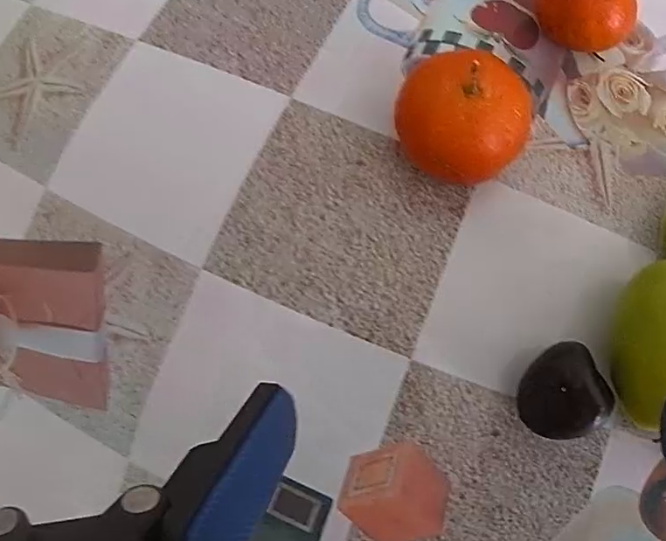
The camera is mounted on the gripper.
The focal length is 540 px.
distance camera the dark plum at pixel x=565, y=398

about 129 mm

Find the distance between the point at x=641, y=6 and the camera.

about 177 mm

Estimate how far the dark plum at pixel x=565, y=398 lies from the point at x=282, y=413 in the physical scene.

about 75 mm

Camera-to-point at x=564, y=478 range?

about 142 mm

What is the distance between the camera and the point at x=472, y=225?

about 160 mm

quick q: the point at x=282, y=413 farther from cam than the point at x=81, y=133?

nope

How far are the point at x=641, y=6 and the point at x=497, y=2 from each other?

about 66 mm

